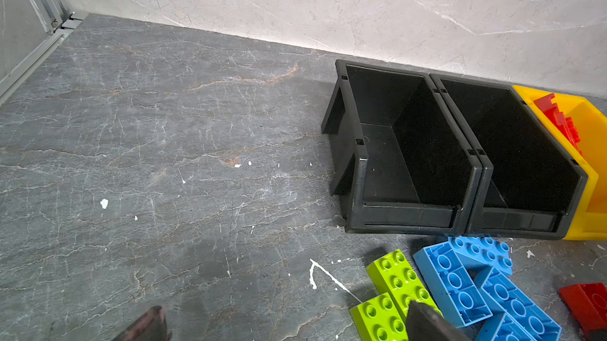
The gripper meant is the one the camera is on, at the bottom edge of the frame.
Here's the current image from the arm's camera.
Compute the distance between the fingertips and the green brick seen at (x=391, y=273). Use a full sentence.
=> The straight-line distance between the gripper tips and the green brick seen at (x=391, y=273) is 160 millimeters.
